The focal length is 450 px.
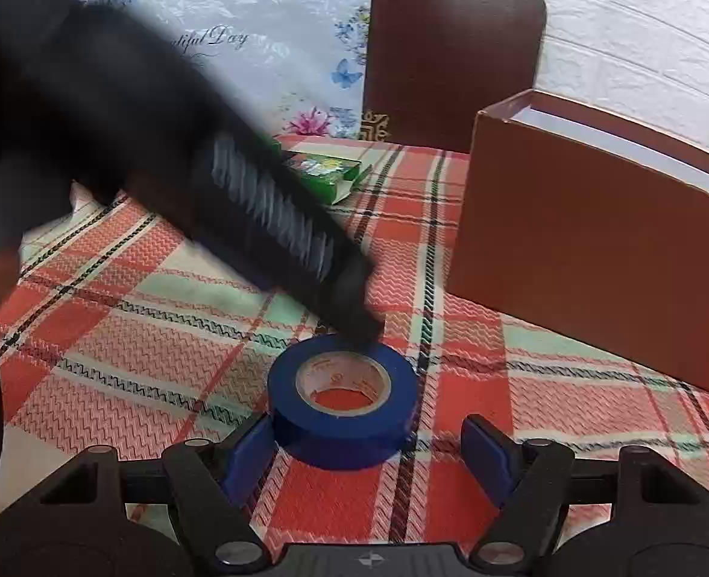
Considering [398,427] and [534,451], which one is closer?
[534,451]

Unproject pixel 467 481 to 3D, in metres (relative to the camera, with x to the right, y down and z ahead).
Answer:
(0.039, 0.067, 0.142)

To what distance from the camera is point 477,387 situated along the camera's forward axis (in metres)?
0.185

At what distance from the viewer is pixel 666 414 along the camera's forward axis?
0.171 m

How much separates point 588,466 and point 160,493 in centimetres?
9.2

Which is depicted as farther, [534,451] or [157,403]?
[157,403]

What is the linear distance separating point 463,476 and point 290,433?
63mm

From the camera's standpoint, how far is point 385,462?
14.8 cm

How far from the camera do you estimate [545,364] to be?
201mm

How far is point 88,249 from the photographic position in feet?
0.860

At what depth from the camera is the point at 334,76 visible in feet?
1.665

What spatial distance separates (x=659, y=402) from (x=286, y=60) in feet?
1.731

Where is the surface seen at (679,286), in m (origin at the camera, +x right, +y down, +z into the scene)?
(0.160, -0.003, 0.179)

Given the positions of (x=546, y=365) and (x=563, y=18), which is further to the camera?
(x=563, y=18)

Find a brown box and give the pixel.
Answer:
(640, 264)

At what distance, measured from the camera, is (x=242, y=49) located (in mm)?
503

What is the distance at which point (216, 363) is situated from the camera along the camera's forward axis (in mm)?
186

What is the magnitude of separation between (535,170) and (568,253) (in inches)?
1.80
